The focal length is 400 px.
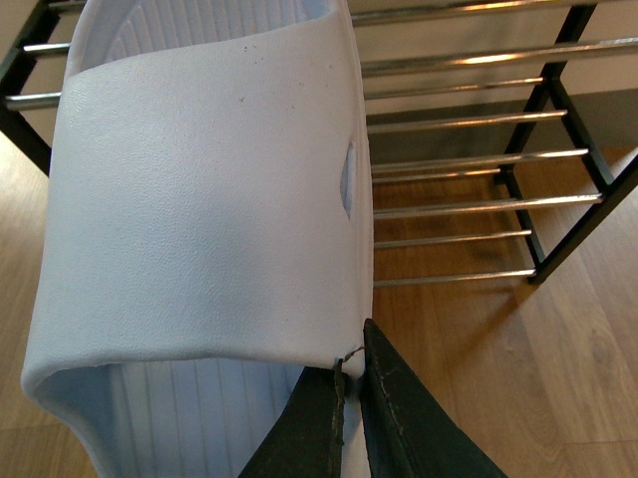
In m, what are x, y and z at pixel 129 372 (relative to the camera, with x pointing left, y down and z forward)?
(0.057, 0.039, 0.119)

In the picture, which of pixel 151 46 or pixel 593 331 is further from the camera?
pixel 593 331

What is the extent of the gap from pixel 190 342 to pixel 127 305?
0.015 m

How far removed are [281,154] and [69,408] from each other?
8.1 cm

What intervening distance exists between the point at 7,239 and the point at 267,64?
0.727 metres

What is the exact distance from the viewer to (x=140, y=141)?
83 mm

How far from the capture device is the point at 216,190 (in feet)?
0.258

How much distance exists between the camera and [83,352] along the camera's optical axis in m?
0.071

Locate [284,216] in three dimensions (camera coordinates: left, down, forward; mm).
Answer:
(7, -5, 80)

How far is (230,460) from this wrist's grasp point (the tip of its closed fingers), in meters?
0.061

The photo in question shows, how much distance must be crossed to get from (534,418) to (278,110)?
0.501 m

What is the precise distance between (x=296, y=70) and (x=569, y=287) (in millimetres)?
559

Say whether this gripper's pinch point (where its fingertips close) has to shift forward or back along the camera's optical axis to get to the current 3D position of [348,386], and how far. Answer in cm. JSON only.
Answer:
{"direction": "back", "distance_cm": 2.0}

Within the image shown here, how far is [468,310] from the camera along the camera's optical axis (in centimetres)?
52.2

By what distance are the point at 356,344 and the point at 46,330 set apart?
0.060 m

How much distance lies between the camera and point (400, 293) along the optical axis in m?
0.542

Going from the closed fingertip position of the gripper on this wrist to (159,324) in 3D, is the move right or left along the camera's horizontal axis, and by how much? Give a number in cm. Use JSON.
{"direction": "left", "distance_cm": 3.6}

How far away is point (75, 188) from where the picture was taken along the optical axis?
8.5 cm

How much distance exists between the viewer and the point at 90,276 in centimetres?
7.6

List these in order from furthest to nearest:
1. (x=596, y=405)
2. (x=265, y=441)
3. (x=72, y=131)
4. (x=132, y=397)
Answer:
(x=596, y=405) > (x=132, y=397) > (x=72, y=131) > (x=265, y=441)

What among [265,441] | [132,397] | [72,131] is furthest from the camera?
[132,397]

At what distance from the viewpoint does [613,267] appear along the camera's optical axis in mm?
535

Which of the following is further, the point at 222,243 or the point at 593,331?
the point at 593,331

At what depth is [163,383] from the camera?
12.4cm

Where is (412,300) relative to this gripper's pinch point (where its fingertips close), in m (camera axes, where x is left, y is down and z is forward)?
(-0.118, 0.054, 0.436)

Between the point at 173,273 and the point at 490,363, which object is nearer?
the point at 173,273

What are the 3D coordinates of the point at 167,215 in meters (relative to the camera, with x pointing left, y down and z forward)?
(0.029, -0.005, 0.077)
